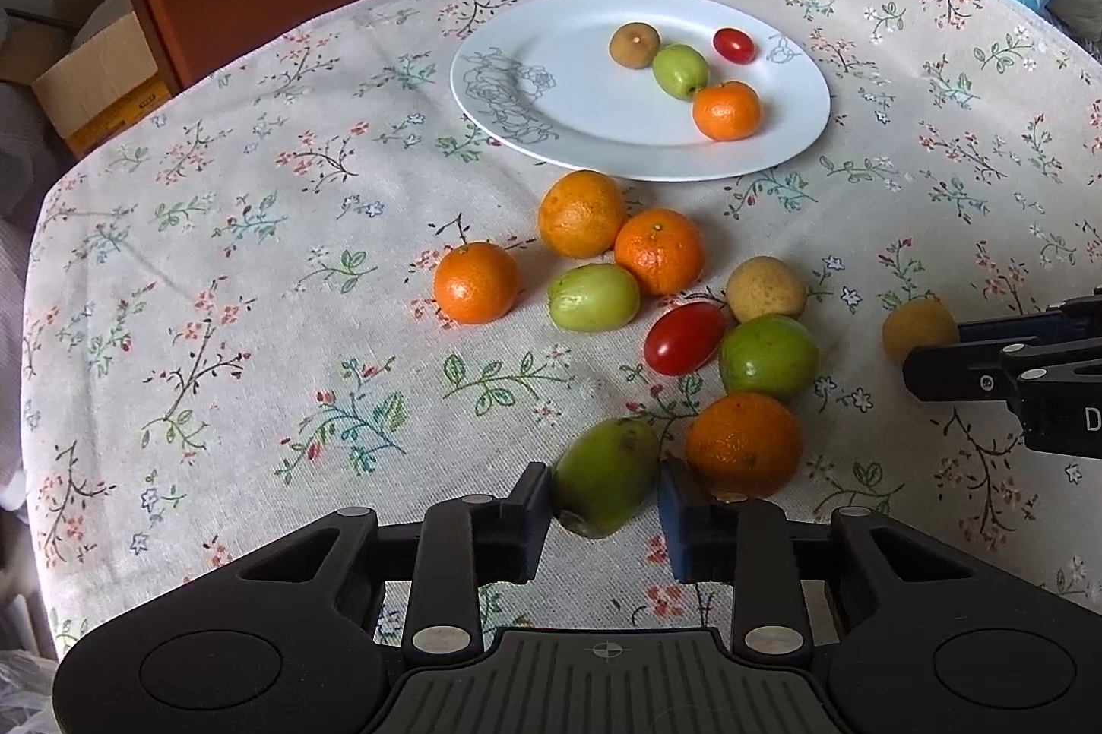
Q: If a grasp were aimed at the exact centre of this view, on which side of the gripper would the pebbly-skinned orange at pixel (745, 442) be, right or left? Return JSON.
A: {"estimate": "right"}
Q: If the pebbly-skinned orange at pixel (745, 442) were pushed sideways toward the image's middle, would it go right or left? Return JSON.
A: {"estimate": "left"}
